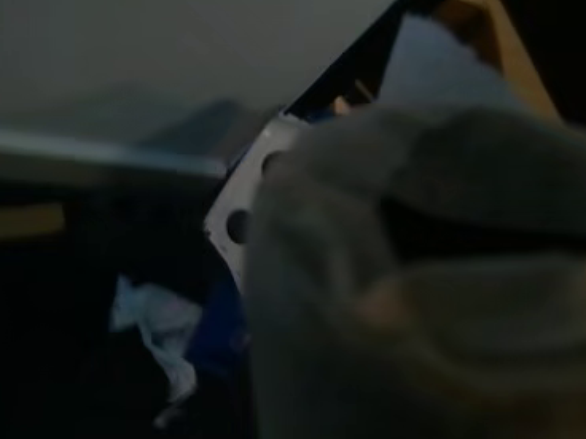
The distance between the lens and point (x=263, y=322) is 3.7 in.
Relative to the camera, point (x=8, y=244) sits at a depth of 26.1 in.
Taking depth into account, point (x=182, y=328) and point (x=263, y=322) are 24.6 in apart.
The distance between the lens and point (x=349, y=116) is 3.9 in.
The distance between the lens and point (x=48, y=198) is 27.3 in.
